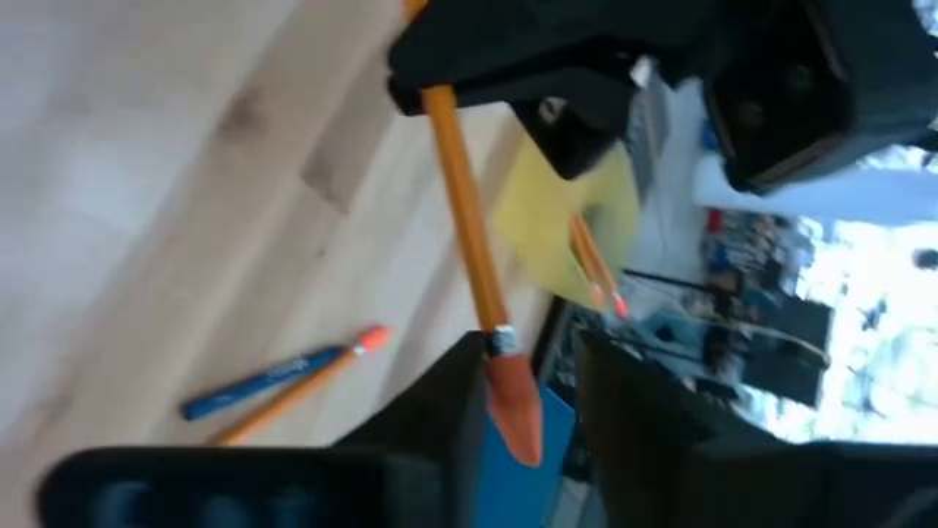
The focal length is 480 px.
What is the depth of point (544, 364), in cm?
51.9
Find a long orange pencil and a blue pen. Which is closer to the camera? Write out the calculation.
Long orange pencil: at (516, 411), depth ≈ 10.4 cm
Blue pen: at (311, 361), depth ≈ 24.4 cm
Depths: 10.4 < 24.4
Answer: long orange pencil
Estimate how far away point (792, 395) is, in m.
2.77
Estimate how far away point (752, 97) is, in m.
0.15
